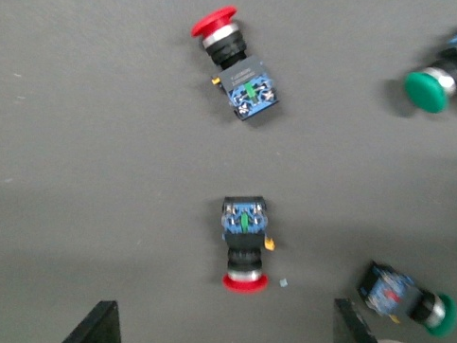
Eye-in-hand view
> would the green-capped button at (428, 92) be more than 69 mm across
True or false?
False
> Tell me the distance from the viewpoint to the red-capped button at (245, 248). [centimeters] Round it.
~30 cm
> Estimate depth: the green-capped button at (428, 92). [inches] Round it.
~11 in
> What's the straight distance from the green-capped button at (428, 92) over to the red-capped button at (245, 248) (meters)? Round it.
~0.19 m
